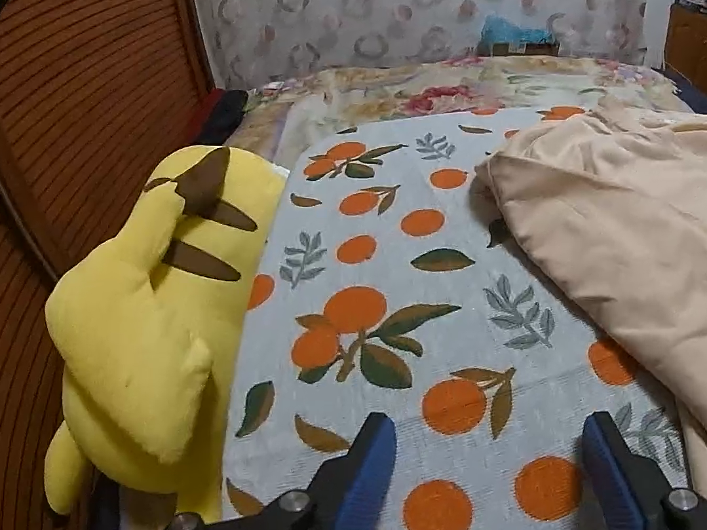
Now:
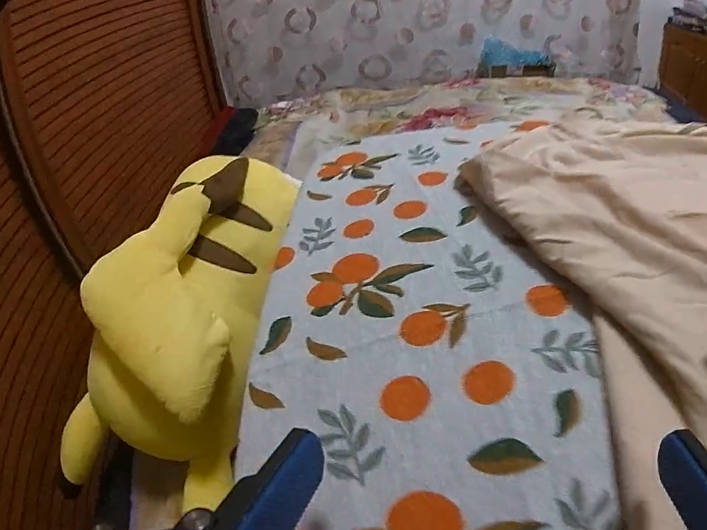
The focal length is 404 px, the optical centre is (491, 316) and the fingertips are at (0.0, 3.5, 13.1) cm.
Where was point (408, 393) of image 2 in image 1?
[441, 505]
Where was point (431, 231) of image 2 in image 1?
[453, 255]
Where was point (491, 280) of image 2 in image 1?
[540, 331]
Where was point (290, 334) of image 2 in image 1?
[273, 408]
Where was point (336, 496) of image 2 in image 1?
out of view
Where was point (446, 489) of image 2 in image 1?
out of view
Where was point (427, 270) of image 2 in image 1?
[453, 315]
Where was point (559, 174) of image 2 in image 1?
[605, 181]
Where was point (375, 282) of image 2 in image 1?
[383, 332]
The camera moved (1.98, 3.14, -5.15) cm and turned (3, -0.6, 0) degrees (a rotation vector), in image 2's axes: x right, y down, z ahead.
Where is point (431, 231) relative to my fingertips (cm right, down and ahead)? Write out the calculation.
Same point in image 1: (453, 255)
Lens distortion: small
Without the rotation = (453, 255) rotated by (-3, 0.6, 0) degrees = (457, 277)
Disparity in y = 277 - 231 = 46 px
Pixels from centre = 277 - 316 = -39 px
Depth = (focal length * move down - pixels from centre * move ahead) / disparity = (404 * 3.14 - (-39) * (-5.15)) / 46 = (1268.56 - 200.85) / 46 = 1067.71 / 46 = 23.2 cm
Right of the camera: about -3.6 cm
Down from the camera: about -5.0 cm
Offset = (right, down, depth) - fingertips = (-3.6, -5.0, 23.2) - (0.0, 3.5, 13.1) = (-3.6, -8.5, 10.1) cm
If I closed now, would that point be between the fingertips? no
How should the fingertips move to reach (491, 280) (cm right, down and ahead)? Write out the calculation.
Same point in image 1: (540, 331)
Lens distortion: small
Without the rotation = (540, 331) rotated by (-3, 0.6, 0) degrees = (544, 352)
Disparity in y = 352 - 280 = 72 px
Pixels from centre = 352 - 316 = 36 px
Depth = (focal length * move down - pixels from centre * move ahead) / disparity = (404 * 3.14 - 36 * (-5.15)) / 72 = (1268.56 - (-185.4)) / 72 = 1453.96 / 72 = 20.2 cm
Right of the camera = (x - centre x) * depth / focal length = (491 - 491) * 20.2 / 404 = 0.0 cm
Down from the camera = (y - centre y) * depth / focal length = (280 - 316) * 20.2 / 404 = -1.8 cm
Offset = (right, down, depth) - fingertips = (0.0, -1.8, 20.2) - (0.0, 3.5, 13.1) = (0.0, -5.3, 7.1) cm
If I closed now, would that point be between the fingertips? no
